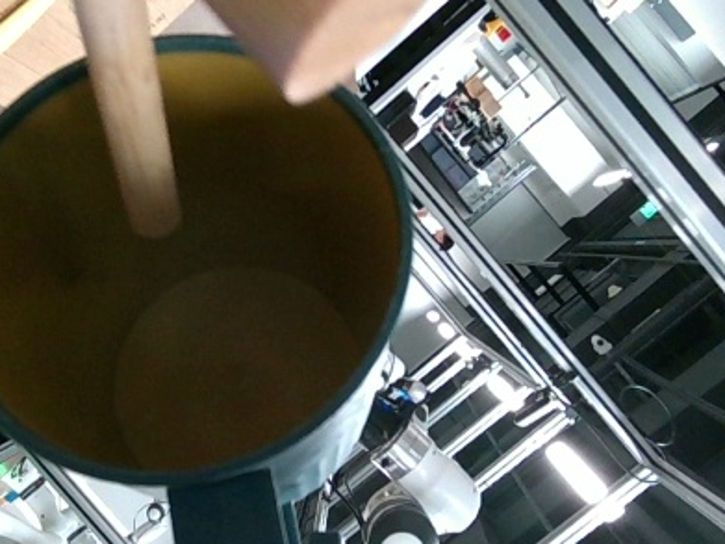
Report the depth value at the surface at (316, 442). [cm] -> About 12.1 centimetres.
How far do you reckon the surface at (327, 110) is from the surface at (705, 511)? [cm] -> Around 167.4 centimetres.
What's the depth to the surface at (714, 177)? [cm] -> The surface at (714, 177) sits about 55.6 centimetres away.
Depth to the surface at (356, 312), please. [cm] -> Maybe 18.7 centimetres.
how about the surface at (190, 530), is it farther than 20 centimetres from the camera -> No
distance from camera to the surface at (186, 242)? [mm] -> I'd estimate 190 millimetres.
